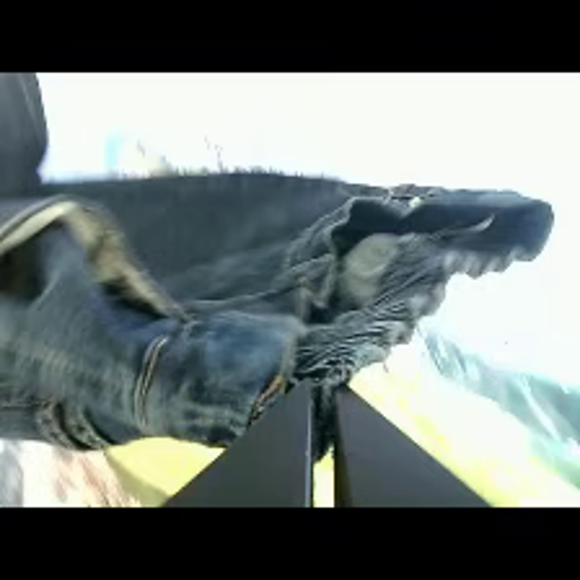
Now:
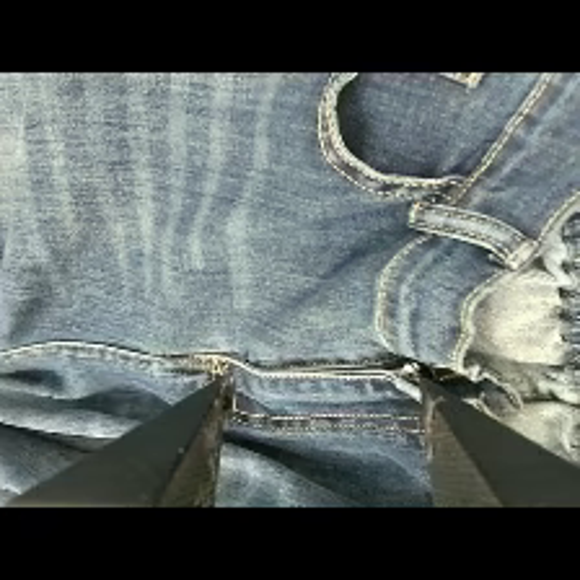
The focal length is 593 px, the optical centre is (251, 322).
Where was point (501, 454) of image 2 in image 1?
on the gripper
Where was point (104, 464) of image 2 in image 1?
on the gripper
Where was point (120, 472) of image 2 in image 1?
on the gripper
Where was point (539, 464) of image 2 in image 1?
on the gripper
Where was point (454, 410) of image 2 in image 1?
on the gripper
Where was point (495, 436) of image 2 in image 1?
on the gripper
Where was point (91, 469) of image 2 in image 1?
on the gripper
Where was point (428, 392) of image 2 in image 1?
on the gripper
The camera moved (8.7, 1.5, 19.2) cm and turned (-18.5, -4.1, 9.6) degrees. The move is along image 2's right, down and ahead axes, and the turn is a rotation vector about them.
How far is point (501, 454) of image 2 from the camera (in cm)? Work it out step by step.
Same point in image 1: it moves with the camera, so can't triangulate
Depth by eye ~ 11.7 cm
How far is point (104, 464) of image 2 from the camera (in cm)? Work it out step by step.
Same point in image 1: it moves with the camera, so can't triangulate
Depth by eye ~ 11.3 cm
